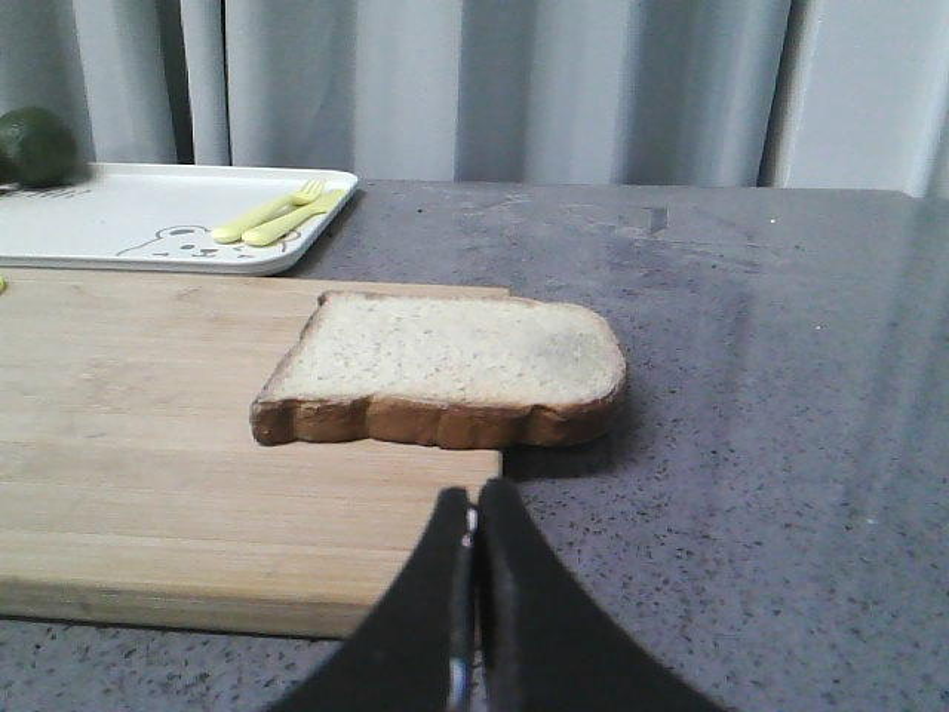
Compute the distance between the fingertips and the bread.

roughly 17.6 cm

